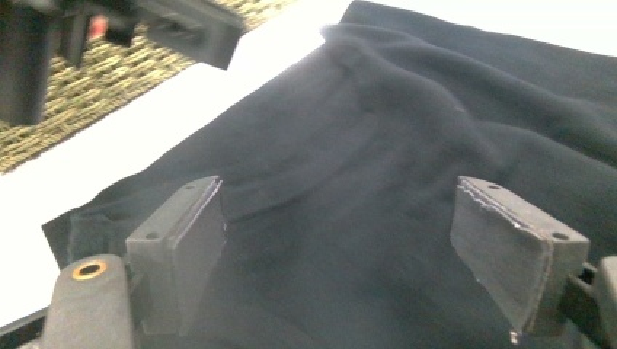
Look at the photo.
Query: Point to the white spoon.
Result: not in this picture
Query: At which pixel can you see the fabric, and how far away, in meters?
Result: [406, 131], 0.207 m
